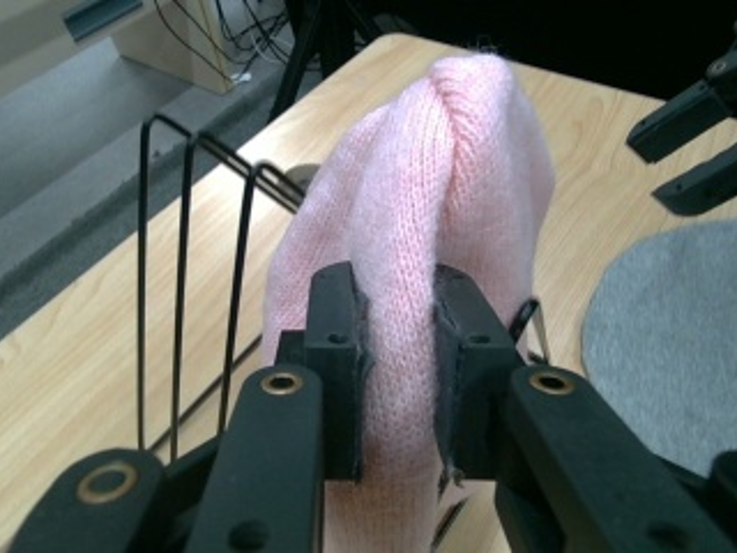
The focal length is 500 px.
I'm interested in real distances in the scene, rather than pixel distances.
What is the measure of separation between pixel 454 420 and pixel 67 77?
208.2cm

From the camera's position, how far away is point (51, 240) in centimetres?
121.2

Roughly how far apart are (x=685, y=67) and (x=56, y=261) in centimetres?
151.1

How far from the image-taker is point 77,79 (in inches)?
66.59

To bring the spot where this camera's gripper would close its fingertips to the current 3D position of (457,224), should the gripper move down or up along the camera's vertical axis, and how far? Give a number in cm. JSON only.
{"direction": "up", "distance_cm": 1.9}

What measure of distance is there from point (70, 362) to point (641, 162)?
1.485 ft

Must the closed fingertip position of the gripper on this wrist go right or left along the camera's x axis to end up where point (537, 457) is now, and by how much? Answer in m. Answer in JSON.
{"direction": "right", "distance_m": 0.018}

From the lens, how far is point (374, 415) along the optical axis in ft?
0.285

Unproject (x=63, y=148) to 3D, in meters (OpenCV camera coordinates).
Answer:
(-0.923, -0.387, 1.448)

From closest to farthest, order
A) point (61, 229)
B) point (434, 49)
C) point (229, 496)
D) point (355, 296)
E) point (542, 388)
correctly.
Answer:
point (229, 496)
point (542, 388)
point (355, 296)
point (434, 49)
point (61, 229)

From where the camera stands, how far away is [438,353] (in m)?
0.089

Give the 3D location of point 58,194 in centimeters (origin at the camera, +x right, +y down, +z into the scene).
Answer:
(-85.5, -22.6, 132.1)

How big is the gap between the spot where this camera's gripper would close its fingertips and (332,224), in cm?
3.1

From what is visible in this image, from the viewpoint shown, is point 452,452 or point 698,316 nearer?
point 452,452

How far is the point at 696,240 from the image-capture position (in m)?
0.354

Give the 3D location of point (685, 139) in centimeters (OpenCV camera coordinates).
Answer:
(15.3, -6.7, 25.1)

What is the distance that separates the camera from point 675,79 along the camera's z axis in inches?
45.52

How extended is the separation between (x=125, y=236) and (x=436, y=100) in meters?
1.263

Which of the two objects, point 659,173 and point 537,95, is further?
point 537,95

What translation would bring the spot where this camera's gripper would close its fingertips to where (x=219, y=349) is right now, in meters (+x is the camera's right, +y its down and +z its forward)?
(-0.101, 0.040, 0.211)

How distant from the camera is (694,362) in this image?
30.0cm

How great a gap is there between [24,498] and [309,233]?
266 millimetres

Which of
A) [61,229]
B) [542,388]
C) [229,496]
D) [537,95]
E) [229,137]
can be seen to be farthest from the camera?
[229,137]

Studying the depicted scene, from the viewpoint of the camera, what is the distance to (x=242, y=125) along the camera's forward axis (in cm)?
147.0

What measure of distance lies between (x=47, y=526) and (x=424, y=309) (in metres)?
0.064

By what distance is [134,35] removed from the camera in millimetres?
1632

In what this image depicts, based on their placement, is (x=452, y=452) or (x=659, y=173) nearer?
(x=452, y=452)
